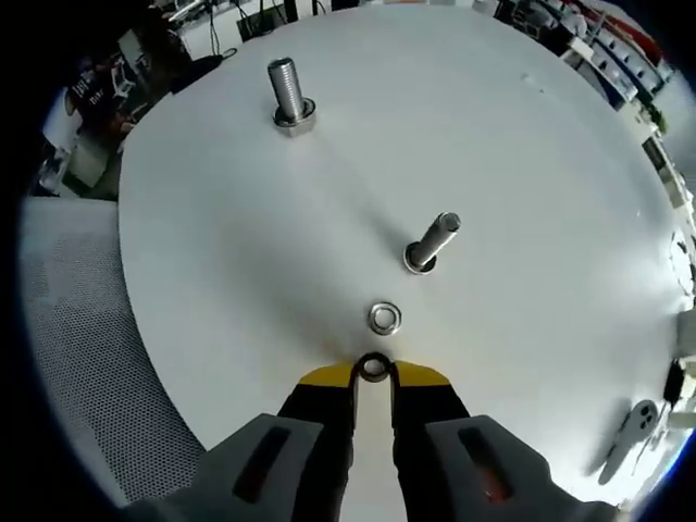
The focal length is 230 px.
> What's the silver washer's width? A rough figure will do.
18 millimetres.
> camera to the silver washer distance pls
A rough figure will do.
123 millimetres.
